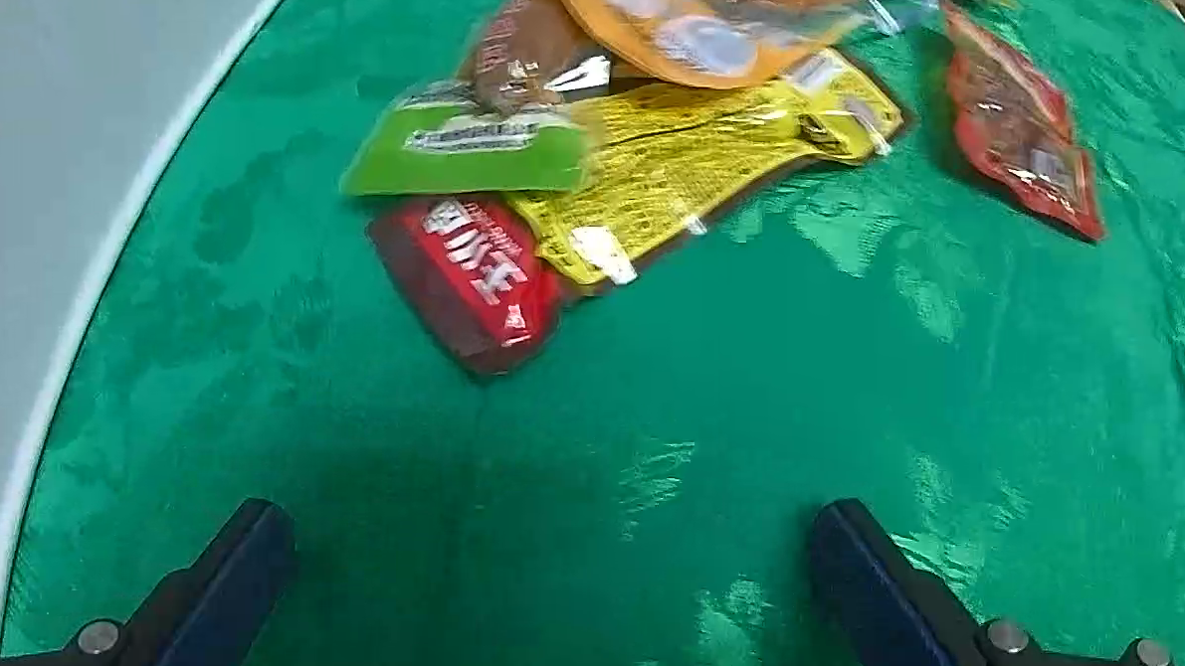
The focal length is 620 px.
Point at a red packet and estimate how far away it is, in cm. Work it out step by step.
Location: (459, 256)
Endpoints: (418, 313), (528, 230)
Apparent size = sqrt((528 - 418)**2 + (313 - 230)**2) = 138 px
Real size ~ 3.2 cm
Depth = focal length * real size / apparent size = 620 * 3.2 / 138 = 14.4 cm
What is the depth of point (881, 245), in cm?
15.2
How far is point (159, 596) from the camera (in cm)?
7.3
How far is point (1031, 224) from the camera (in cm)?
15.6
